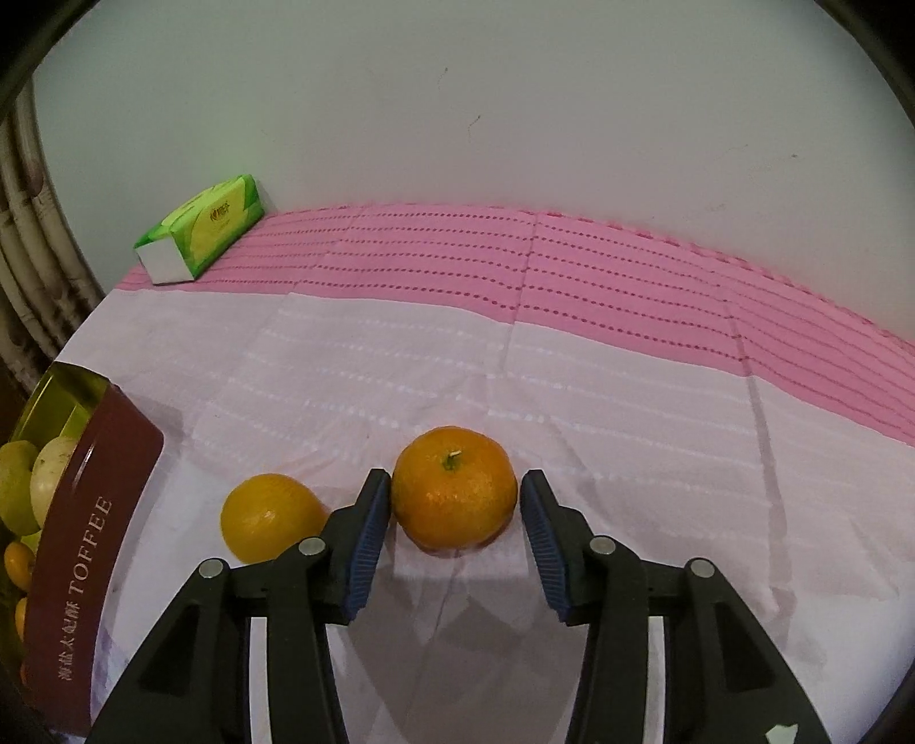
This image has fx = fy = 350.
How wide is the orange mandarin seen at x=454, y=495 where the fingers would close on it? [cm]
Maybe 3.9 centimeters.
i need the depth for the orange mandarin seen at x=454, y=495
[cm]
It's about 9.4 centimeters away.
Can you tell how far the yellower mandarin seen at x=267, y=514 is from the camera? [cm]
9.2 centimeters, roughly.
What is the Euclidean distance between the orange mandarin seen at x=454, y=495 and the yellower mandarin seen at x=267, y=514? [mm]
Roughly 58 millimeters.
